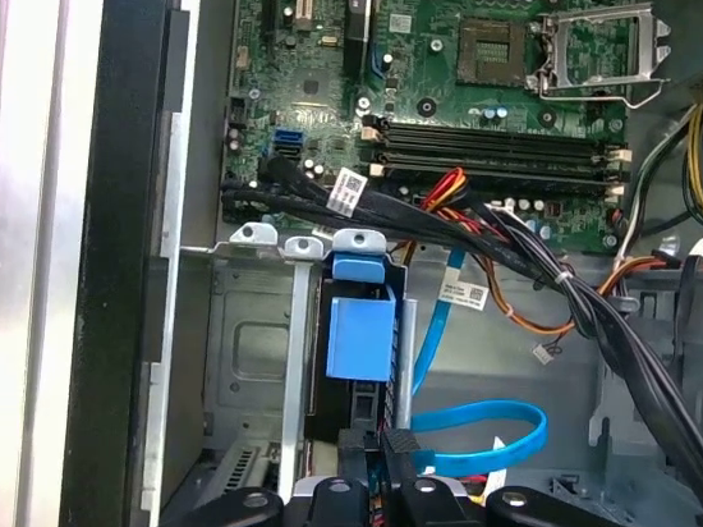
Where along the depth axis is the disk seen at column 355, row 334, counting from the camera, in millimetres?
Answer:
166 millimetres
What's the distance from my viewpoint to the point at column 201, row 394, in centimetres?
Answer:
30.7 centimetres
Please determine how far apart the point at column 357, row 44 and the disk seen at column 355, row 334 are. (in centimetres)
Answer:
15.5 centimetres
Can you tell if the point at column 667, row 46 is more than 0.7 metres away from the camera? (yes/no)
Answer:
no
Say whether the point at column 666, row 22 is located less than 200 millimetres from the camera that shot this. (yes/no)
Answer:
no
